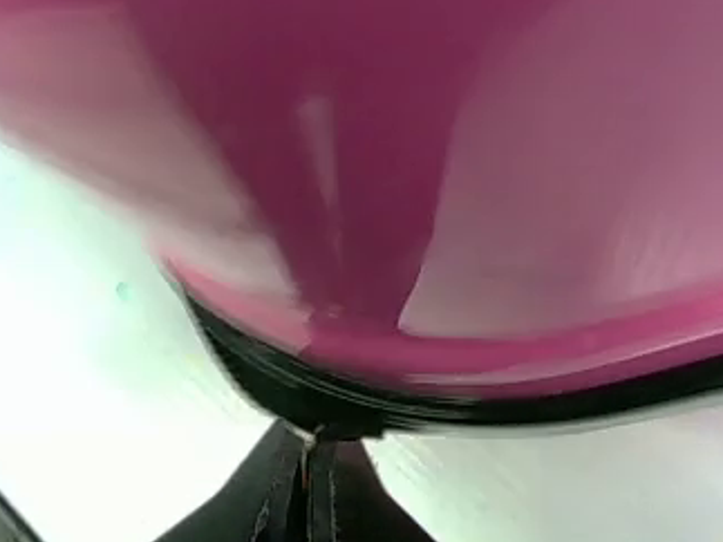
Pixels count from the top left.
The depth of the spot at <688, 475> is 20.8 centimeters.
The spot at <113, 354> is at a depth of 27.6 centimeters.
In this image, the depth of the spot at <130, 455> is roughly 26.4 centimeters.
By my estimate, the spot at <504, 507> is 22.1 centimeters from the camera.
From where the picture was taken, the spot at <153, 366> is about 27.0 centimeters away.
In this image, the depth of the spot at <66, 527> is roughly 26.5 centimeters.
